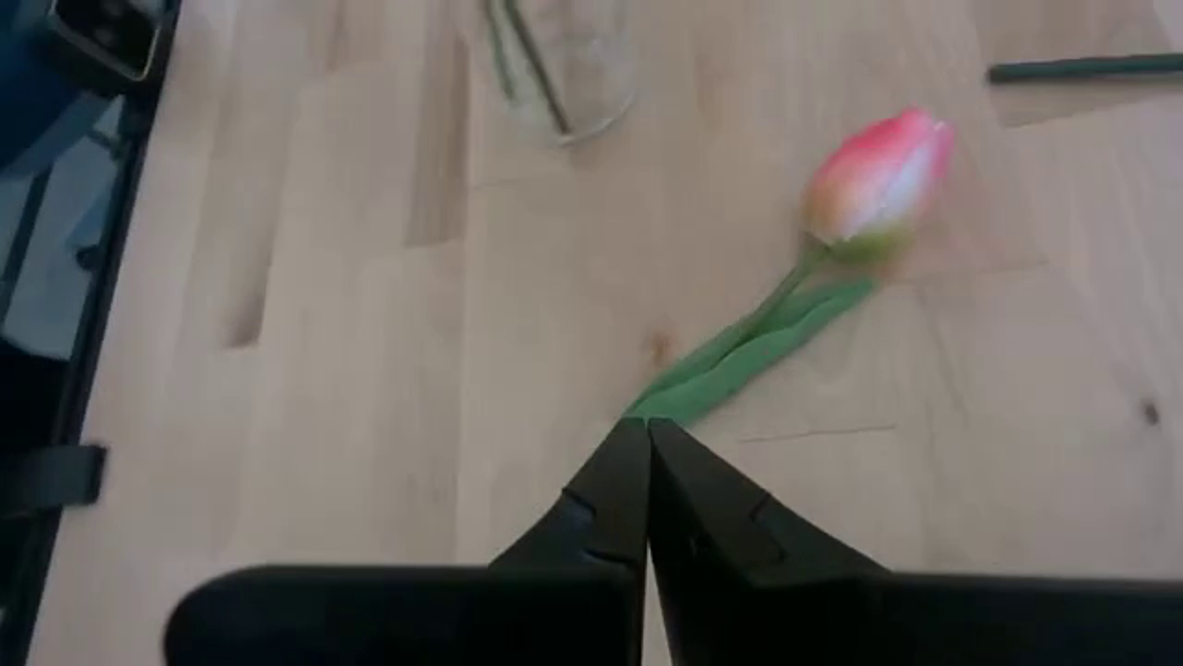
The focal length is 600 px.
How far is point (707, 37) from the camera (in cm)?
22.3
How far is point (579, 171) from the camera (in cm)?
22.2
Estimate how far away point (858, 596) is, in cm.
3.8
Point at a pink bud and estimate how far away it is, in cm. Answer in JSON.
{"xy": [873, 187], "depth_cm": 15.9}
